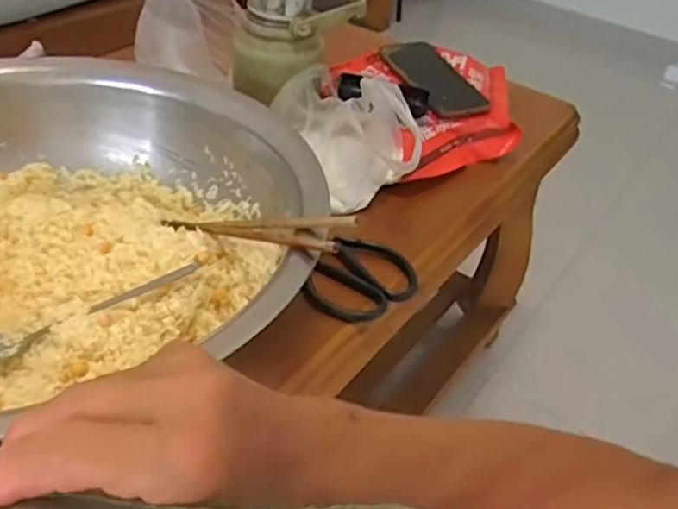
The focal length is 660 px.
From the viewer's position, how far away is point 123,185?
630 millimetres

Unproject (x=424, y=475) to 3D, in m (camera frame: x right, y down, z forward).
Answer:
(0.034, 0.088, 0.264)

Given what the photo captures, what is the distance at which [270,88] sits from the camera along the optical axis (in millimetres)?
715

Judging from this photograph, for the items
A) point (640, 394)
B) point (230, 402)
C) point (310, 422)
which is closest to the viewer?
point (230, 402)

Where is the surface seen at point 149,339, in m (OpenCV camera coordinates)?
(-0.124, 0.056, 0.433)

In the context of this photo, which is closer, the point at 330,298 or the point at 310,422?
the point at 310,422

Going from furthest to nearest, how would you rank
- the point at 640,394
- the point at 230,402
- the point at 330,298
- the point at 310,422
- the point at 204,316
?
the point at 640,394
the point at 330,298
the point at 204,316
the point at 310,422
the point at 230,402

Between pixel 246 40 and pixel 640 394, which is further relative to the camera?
pixel 640 394

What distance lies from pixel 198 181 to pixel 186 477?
456 millimetres

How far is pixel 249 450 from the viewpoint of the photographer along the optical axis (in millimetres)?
207

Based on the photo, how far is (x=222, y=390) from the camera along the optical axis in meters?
0.203

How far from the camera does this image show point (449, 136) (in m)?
0.749

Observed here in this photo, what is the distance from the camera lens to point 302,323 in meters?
0.541

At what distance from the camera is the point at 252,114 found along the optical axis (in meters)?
0.578

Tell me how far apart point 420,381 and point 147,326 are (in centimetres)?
77.1

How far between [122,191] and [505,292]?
0.685 metres

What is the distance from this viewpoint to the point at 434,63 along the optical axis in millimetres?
842

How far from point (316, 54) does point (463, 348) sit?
0.614 meters

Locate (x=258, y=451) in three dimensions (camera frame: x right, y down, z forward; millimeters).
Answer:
(-26, 63, 212)

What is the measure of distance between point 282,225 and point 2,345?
0.205m

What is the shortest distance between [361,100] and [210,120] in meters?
0.152

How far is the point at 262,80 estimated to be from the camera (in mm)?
712
